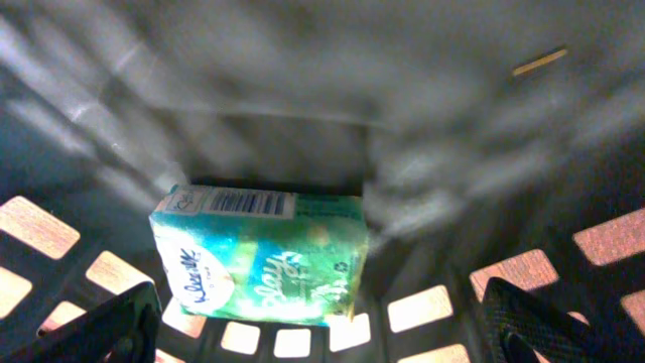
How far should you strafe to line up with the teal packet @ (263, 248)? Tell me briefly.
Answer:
0.8in to the left to line up with the teal packet @ (263, 248).
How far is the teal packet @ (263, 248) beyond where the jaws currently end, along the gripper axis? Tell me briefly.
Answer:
0.9in.
